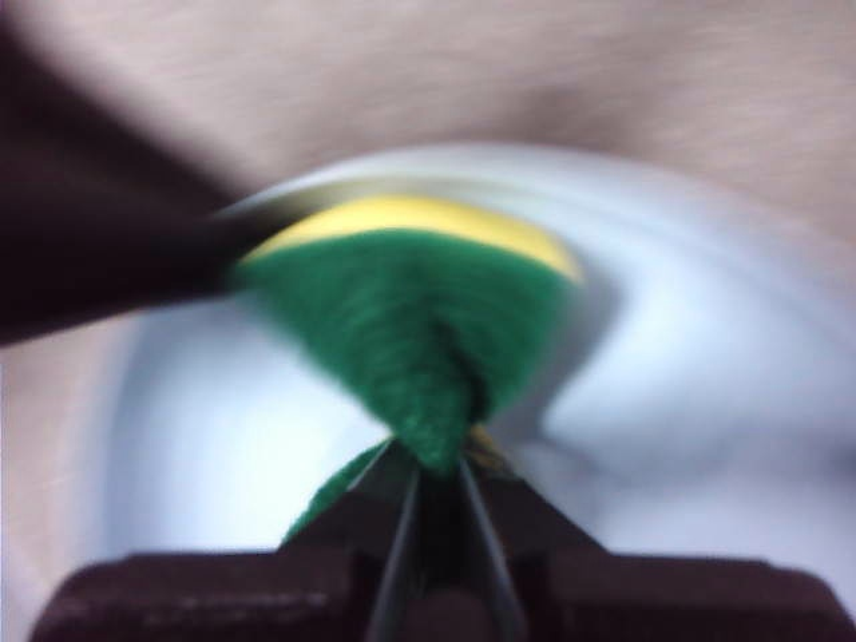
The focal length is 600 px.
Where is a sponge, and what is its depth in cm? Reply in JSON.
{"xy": [430, 301], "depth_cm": 13.6}
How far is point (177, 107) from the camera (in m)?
0.351
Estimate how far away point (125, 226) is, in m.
0.147
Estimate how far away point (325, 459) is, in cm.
24.0
